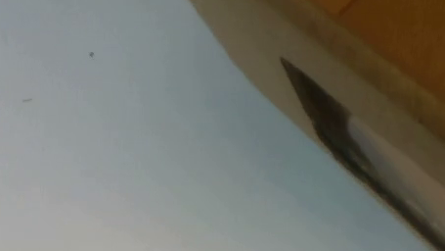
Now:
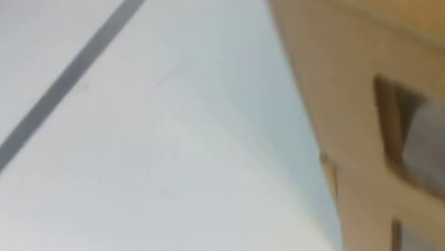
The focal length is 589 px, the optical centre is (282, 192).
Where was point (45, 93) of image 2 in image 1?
out of view
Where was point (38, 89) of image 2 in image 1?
out of view
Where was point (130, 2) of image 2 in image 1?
out of view
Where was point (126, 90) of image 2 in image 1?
out of view
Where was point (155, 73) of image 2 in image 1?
out of view
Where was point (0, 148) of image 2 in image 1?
out of view
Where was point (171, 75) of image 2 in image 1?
out of view
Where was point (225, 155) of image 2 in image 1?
out of view
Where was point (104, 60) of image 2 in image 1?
out of view
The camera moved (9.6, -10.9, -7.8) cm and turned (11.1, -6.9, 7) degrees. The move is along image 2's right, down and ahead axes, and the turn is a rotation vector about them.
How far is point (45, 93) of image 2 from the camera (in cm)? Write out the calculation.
Same point in image 1: out of view, so can't triangulate
Depth by eye ≈ 68.1 cm
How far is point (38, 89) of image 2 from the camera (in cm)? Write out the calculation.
Same point in image 1: out of view, so can't triangulate
Depth by eye ≈ 68.7 cm
